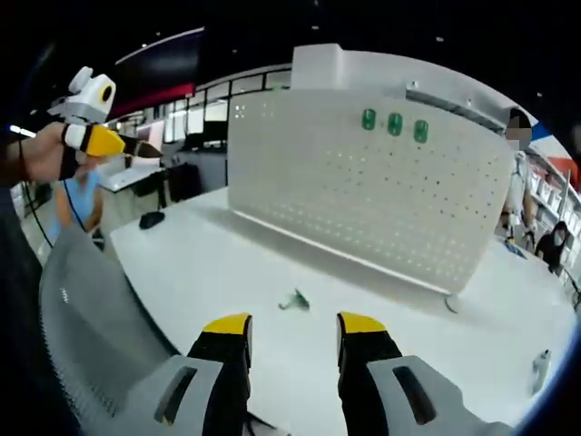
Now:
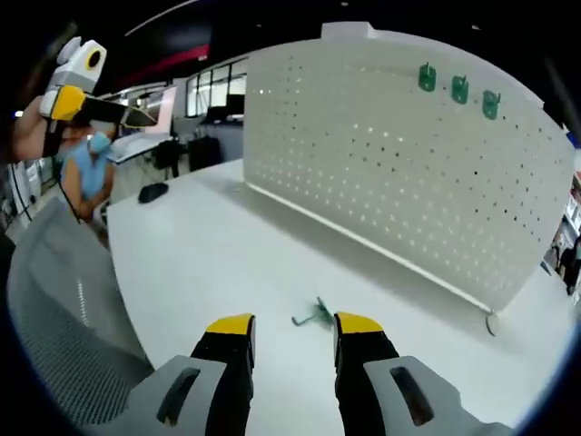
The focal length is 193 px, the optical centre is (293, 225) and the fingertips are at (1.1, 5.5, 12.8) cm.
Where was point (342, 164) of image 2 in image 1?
[310, 191]
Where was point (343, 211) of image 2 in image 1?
[313, 227]
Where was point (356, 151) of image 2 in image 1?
[321, 179]
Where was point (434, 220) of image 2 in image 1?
[390, 229]
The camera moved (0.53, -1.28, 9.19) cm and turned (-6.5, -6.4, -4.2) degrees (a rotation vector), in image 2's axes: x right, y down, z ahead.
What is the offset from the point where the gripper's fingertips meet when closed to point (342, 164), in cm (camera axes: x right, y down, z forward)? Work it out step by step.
In image 1: (310, 191)
Lens distortion: small
Corrected for the turn = (310, 191) rotated by (6.5, 6.4, 4.2) degrees = (336, 169)
Parallax in x = 336 - 342 = -6 px, too small to triangulate
Depth by eye ≈ 32.0 cm
Right of the camera ≈ 8.6 cm
Down from the camera ≈ -10.6 cm
Offset = (right, down, depth) - fingertips = (8.6, -10.6, 32.0) - (1.1, 5.5, 12.8) = (7.5, -16.1, 19.2) cm
Between the fingers? no
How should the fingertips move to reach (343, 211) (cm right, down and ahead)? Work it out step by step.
In image 1: (313, 227)
Lens distortion: small
Corrected for the turn = (313, 227) rotated by (6.5, 6.4, 4.2) degrees = (336, 207)
Parallax in x = 336 - 343 = -7 px, too small to triangulate
Depth by eye ≈ 35.8 cm
Right of the camera = (x - centre x) × depth / focal length = (343 - 293) × 35.8 / 193 = 9.3 cm
Down from the camera = (y - centre y) × depth / focal length = (211 - 225) × 35.8 / 193 = -2.6 cm
Offset = (right, down, depth) - fingertips = (9.3, -2.6, 35.8) - (1.1, 5.5, 12.8) = (8.2, -8.1, 23.0) cm
Between the fingers? no
